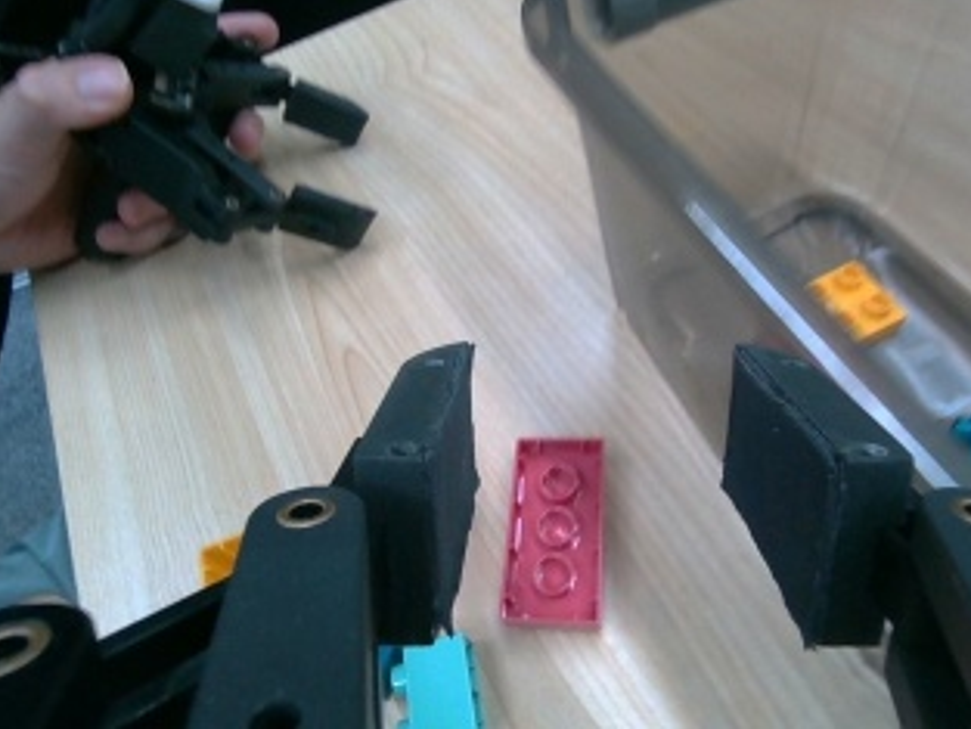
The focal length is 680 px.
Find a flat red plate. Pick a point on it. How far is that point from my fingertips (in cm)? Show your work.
Where the fingertips would meet: pixel (600, 395), depth ≈ 11.2 cm
Flat red plate: pixel (559, 510), depth ≈ 22.8 cm
Ahead = object depth − fingertip depth = 22.8 − 11.2 = 11.6 cm
Right of the fingertips ≈ -0.4 cm
Down from the fingertips ≈ 4.5 cm
Distance = √(ahead² + right² + down²) = √(11.6² + (-0.4)² + 4.5²) = 12.4 cm
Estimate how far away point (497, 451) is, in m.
0.257
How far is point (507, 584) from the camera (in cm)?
21.6
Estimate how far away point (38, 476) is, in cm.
105.2
